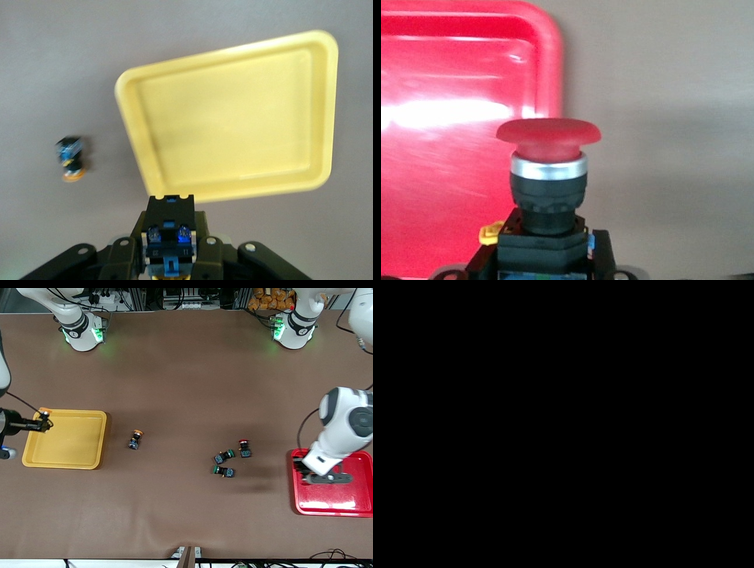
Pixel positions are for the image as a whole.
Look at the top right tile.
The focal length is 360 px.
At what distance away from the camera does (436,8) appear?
27.8 cm

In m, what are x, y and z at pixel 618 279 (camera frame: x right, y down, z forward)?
(0.017, 0.046, 0.118)

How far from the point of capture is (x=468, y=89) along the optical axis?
1.013 ft

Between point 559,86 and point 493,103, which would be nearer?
point 559,86

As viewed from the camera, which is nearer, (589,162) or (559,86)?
(559,86)

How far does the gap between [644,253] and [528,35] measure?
21.3cm

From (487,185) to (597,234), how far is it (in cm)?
17.9

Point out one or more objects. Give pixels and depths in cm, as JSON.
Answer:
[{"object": "red tray", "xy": [394, 180], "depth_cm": 31.6}]

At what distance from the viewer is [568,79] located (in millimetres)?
307

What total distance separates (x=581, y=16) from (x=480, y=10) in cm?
8.4

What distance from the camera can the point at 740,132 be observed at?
1.002ft

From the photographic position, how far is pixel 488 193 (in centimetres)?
31.4

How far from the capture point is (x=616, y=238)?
31.5cm

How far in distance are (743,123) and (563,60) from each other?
165 millimetres

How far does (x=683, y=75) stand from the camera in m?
0.304

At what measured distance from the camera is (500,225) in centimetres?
15.4

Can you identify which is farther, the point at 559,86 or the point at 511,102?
the point at 511,102

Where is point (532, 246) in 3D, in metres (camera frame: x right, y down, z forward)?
(-0.012, 0.037, 0.127)
